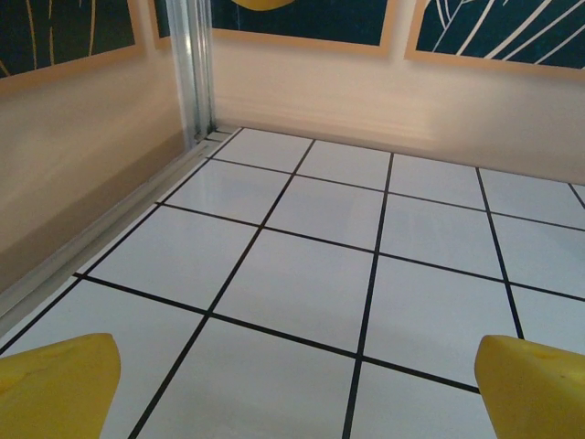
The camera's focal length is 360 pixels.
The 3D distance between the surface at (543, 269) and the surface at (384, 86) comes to 0.27 m.
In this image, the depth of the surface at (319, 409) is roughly 0.19 m.
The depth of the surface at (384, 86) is 0.45 m.
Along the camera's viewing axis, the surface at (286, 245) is 0.30 m out.
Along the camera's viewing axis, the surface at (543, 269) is 0.29 m out.
